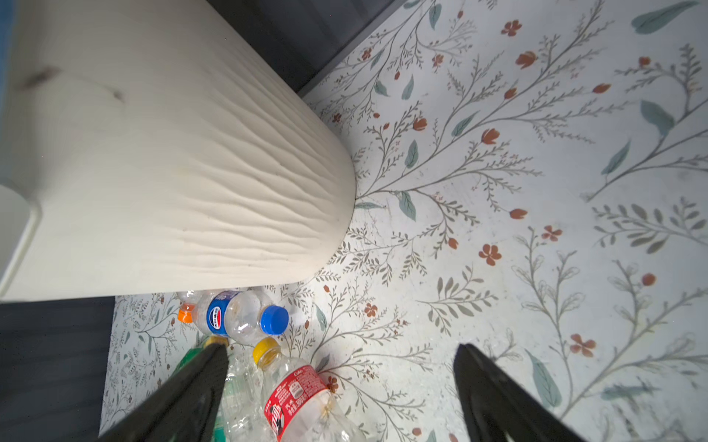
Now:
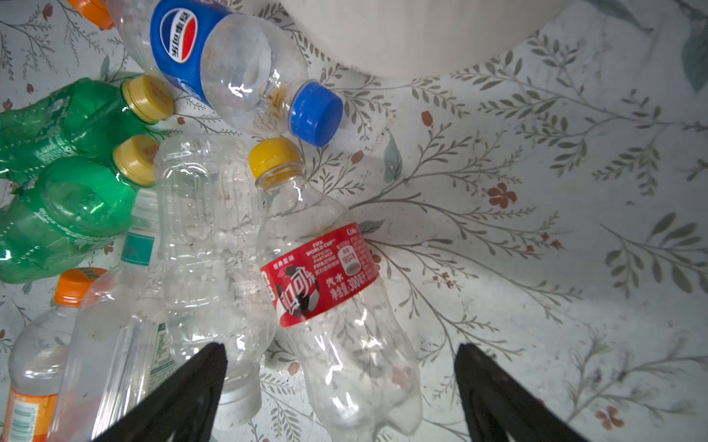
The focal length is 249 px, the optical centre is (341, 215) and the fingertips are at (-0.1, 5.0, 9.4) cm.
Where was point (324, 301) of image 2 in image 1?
[286, 419]
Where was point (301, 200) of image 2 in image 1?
[276, 367]
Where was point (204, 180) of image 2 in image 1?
[237, 380]
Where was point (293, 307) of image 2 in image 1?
[276, 429]
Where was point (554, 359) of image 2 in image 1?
[442, 397]
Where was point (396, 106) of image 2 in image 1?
[313, 289]
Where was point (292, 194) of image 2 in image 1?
[274, 365]
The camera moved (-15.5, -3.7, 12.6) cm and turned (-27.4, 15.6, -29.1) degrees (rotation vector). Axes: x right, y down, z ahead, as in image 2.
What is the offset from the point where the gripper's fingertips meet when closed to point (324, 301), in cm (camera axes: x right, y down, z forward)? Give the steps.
Match in image 1: (286, 419)
Lens distortion: small
Corrected for the turn = (286, 419) rotated by (27.4, -15.6, 29.1) degrees = (168, 224)
Disparity in x = 168 - 324 = -156 px
Pixels from centre = 168 - 341 = -173 px
Depth = (focal length · move right - pixels from centre · move ahead) / disparity = (249 · (-15.5) - (-173) · 12.6) / (-156) = (-3859.5 - (-2179.8)) / (-156) = -1679.7 / (-156) = 10.8 cm
Right of the camera ≈ -0.7 cm
Down from the camera ≈ 3.5 cm
From the fingertips = (right, down, depth) - fingertips = (-0.7, 3.5, 10.8) - (-0.1, 5.0, 9.4) = (-0.6, -1.5, 1.4) cm
Between the fingers? no
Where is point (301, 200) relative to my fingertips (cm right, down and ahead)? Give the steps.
Match in image 1: (276, 367)
Lens distortion: small
Corrected for the turn = (276, 367) rotated by (27.4, -15.6, 29.1) degrees = (171, 181)
Disparity in x = 171 - 301 = -130 px
Pixels from centre = 171 - 341 = -170 px
Depth = (focal length · move right - pixels from centre · move ahead) / disparity = (249 · (-15.5) - (-170) · 12.6) / (-130) = (-3859.5 - (-2142)) / (-130) = -1717.5 / (-130) = 13.2 cm
Right of the camera = (x - centre x) · depth / focal length = (301 - 341) · 13.2 / 249 = -2.1 cm
Down from the camera = (y - centre y) · depth / focal length = (200 - 215) · 13.2 / 249 = -0.8 cm
From the fingertips = (right, down, depth) - fingertips = (-2.1, -0.8, 13.2) - (-0.1, 5.0, 9.4) = (-2.0, -5.8, 3.8) cm
Between the fingers? no
